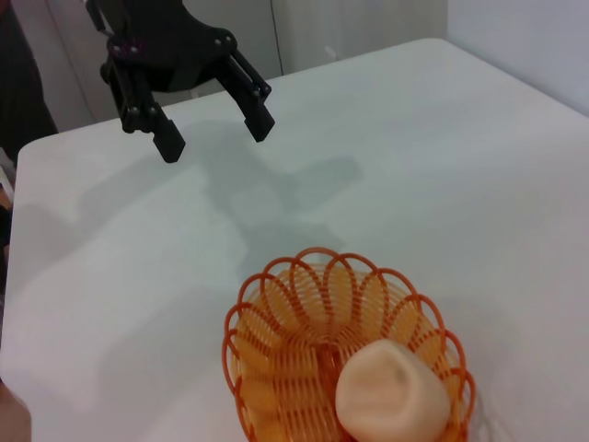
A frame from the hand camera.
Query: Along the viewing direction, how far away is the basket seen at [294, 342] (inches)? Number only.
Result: 14.1
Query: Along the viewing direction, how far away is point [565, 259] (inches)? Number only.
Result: 17.6
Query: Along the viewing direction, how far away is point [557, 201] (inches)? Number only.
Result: 20.0
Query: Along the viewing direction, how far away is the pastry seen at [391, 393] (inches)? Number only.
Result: 11.5
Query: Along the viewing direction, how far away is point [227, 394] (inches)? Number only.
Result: 14.8
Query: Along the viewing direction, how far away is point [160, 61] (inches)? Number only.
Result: 13.3
